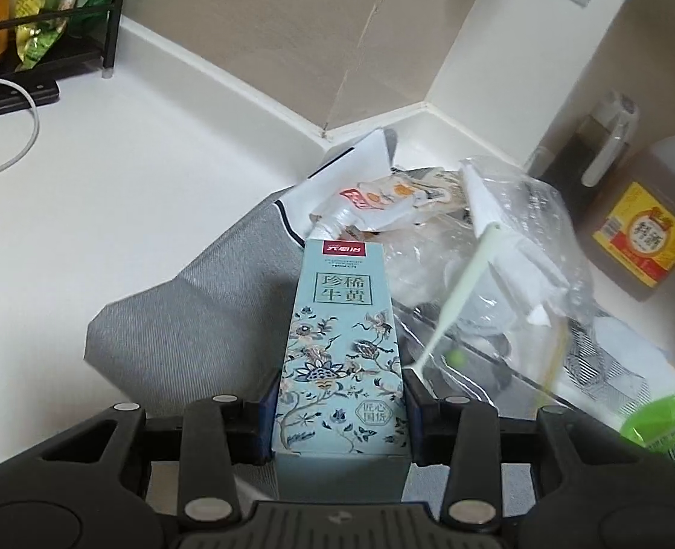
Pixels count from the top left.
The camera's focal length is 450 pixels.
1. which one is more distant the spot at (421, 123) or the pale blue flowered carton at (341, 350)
spot at (421, 123)
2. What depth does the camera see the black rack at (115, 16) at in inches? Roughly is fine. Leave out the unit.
15
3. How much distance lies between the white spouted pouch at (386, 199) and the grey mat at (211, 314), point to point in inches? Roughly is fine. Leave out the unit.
7
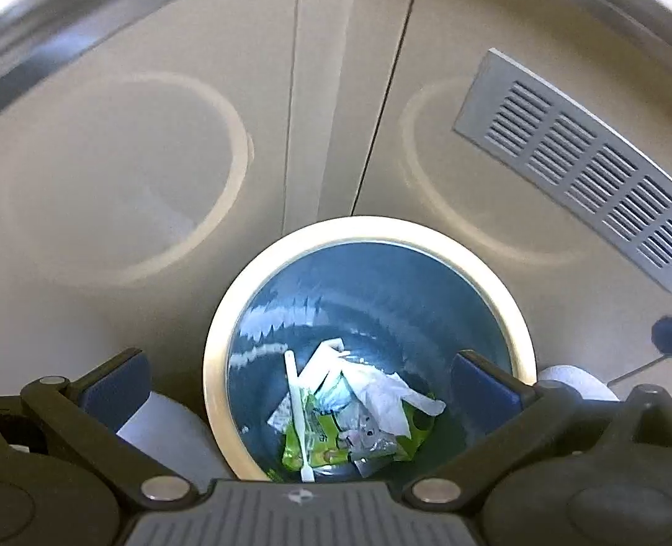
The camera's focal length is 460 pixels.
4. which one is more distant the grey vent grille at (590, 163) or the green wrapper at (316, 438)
green wrapper
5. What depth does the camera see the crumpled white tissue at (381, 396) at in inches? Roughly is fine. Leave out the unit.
21
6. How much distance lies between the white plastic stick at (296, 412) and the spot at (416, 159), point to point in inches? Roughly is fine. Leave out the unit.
14
